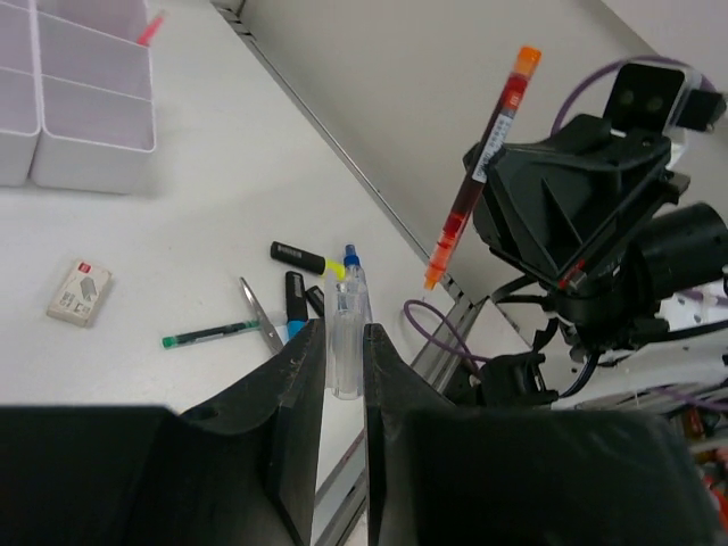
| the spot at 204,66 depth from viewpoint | 0.662 meters |
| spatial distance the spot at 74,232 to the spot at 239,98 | 0.363 meters |
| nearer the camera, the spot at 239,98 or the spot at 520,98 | the spot at 520,98 |
